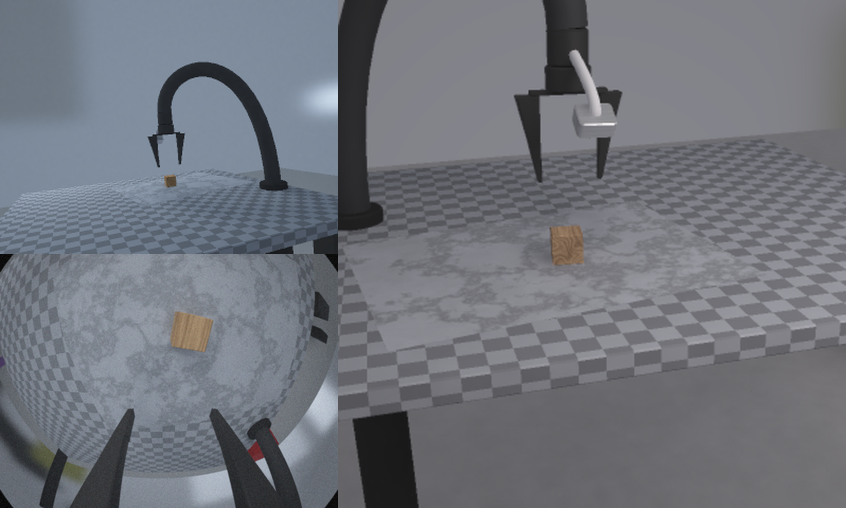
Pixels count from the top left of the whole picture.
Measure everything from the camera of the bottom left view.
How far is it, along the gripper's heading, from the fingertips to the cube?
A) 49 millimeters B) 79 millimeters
A) 49 millimeters
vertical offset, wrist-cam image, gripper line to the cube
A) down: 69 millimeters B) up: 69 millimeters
B) up: 69 millimeters
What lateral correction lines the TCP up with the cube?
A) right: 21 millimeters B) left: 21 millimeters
A) right: 21 millimeters
